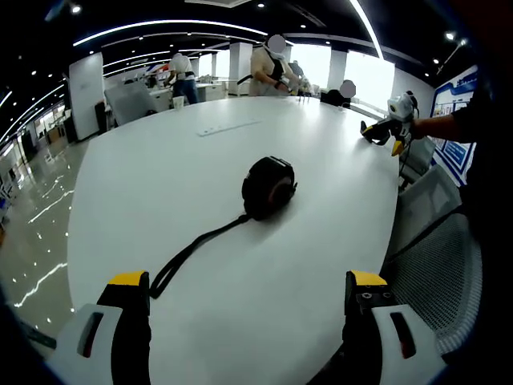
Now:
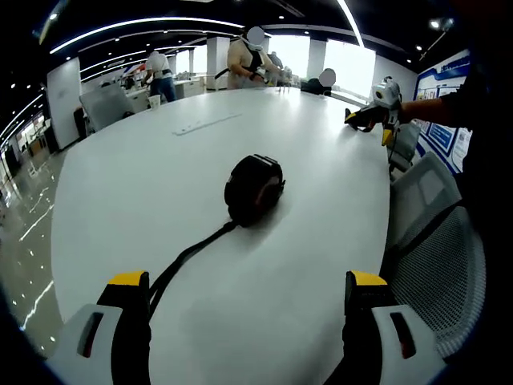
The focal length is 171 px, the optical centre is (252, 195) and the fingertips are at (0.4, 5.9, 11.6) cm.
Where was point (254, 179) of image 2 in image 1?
[268, 177]
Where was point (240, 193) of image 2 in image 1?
[256, 189]
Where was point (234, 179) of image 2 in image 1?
[251, 176]
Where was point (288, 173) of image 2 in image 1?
[301, 179]
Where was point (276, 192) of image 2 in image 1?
[288, 192]
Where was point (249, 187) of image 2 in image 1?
[264, 184]
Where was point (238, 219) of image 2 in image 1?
[252, 213]
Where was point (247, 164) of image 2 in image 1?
[263, 163]
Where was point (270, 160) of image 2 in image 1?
[284, 162]
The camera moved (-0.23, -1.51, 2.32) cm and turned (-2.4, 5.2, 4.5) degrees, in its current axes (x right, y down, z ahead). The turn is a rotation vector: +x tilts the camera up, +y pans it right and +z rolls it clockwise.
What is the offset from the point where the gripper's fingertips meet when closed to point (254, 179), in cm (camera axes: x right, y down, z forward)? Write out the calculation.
Same point in image 1: (268, 177)
Lens distortion: small
Corrected for the turn = (268, 177) rotated by (2.4, -5.2, -4.5) degrees = (251, 169)
Parallax in y = 169 - 179 = -10 px
Pixels from centre = 169 - 195 = -26 px
Depth = (focal length × move down - pixels from centre × move ahead) / parallax = (171 × (-1.51) - (-26) × 2.32) / (-10) = (-258.21 - (-60.32)) / (-10) = -197.89 / (-10) = 19.8 cm
Right of the camera = (x - centre x) × depth / focal length = (254 - 252) × 19.8 / 171 = 0.2 cm
Down from the camera = (y - centre y) × depth / focal length = (179 - 195) × 19.8 / 171 = -1.9 cm
From the fingertips = (right, down, depth) - fingertips = (0.2, -1.9, 19.8) - (0.4, 5.9, 11.6) = (-0.2, -7.8, 8.2) cm
Would closing now pinch that exact spot? no
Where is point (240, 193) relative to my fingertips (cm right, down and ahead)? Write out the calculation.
Same point in image 1: (256, 189)
Lens distortion: small
Corrected for the turn = (256, 189) rotated by (2.4, -5.2, -4.5) degrees = (240, 182)
Parallax in y = 182 - 193 = -11 px
Pixels from centre = 182 - 195 = -13 px
Depth = (focal length × move down - pixels from centre × move ahead) / parallax = (171 × (-1.51) - (-13) × 2.32) / (-11) = (-258.21 - (-30.16)) / (-11) = -228.05 / (-11) = 20.7 cm
Right of the camera = (x - centre x) × depth / focal length = (240 - 252) × 20.7 / 171 = -1.5 cm
Down from the camera = (y - centre y) × depth / focal length = (193 - 195) × 20.7 / 171 = -0.2 cm
From the fingertips = (right, down, depth) - fingertips = (-1.5, -0.2, 20.7) - (0.4, 5.9, 11.6) = (-1.9, -6.1, 9.1) cm
Would closing now pinch that exact spot? no
